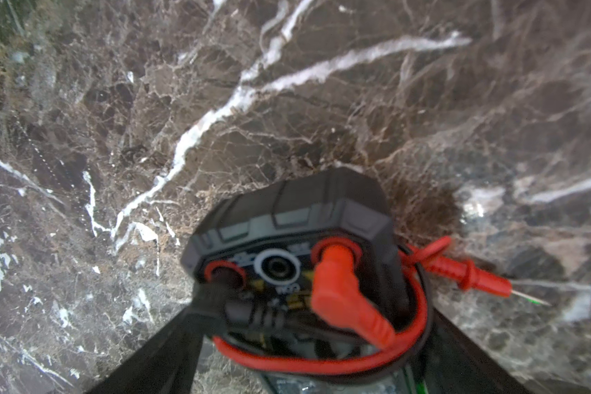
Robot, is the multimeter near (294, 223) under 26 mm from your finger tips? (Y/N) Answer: N
